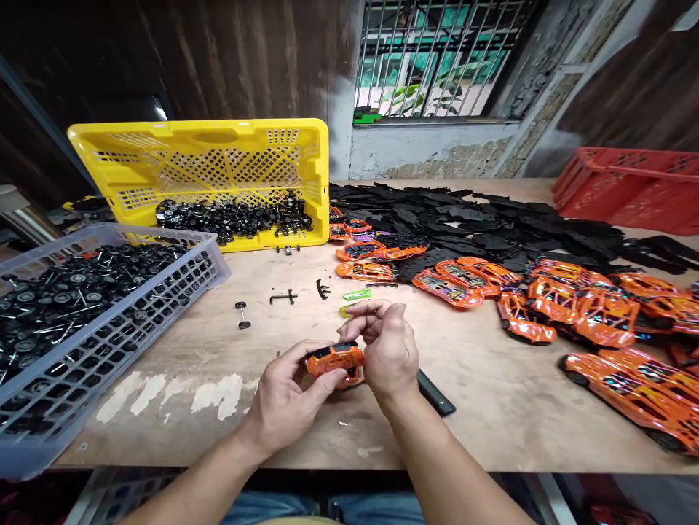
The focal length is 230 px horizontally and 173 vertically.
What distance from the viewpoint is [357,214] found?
76.2cm

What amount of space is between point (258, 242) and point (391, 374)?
0.494 meters

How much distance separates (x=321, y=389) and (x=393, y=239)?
485 millimetres

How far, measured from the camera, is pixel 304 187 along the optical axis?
2.094ft

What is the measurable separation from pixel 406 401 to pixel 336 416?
133 millimetres

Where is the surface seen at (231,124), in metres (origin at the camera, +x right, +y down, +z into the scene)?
(-0.222, -0.348, 0.387)

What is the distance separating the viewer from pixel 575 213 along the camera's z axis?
88.6cm

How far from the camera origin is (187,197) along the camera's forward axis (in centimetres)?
56.1

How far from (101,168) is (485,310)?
2.671 ft

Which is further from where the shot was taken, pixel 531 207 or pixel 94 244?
pixel 531 207

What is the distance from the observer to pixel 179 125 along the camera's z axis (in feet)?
1.179

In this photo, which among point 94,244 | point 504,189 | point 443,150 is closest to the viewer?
point 94,244

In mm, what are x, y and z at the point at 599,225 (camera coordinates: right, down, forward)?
(729, -148, 824)

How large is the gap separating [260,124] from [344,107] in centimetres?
157.6

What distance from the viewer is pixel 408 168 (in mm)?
2111

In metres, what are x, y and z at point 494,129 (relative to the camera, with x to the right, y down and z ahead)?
(1.090, -1.370, 1.964)

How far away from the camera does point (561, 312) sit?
0.422 meters

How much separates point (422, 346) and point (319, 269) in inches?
10.80

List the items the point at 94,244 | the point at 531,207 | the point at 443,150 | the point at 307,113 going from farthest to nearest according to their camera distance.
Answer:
1. the point at 443,150
2. the point at 307,113
3. the point at 531,207
4. the point at 94,244

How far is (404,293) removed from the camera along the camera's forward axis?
0.483 meters

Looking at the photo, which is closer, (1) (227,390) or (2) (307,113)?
(1) (227,390)

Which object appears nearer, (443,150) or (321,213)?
(321,213)

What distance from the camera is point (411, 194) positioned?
90.8cm
